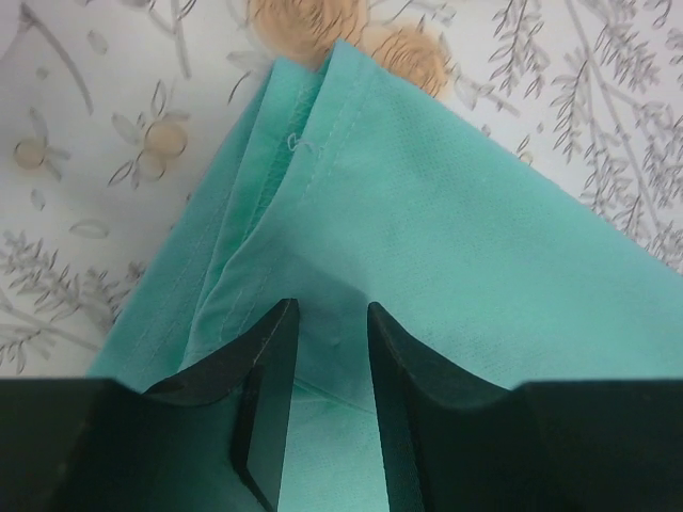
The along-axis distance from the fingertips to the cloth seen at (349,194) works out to 1.2 inches.
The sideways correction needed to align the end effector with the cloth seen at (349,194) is 0.3 inches right.
